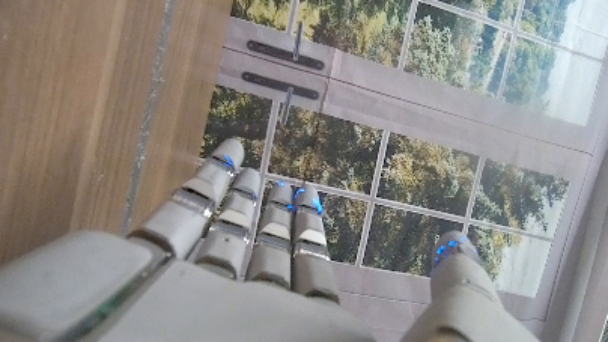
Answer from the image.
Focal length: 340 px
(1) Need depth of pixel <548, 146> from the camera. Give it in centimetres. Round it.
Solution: Approximately 62cm
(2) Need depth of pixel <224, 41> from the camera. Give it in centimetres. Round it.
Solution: Approximately 55cm
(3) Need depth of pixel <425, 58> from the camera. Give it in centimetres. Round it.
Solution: Approximately 59cm
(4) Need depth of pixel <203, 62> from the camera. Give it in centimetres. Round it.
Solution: Approximately 45cm
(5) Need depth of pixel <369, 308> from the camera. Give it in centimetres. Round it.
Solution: Approximately 60cm
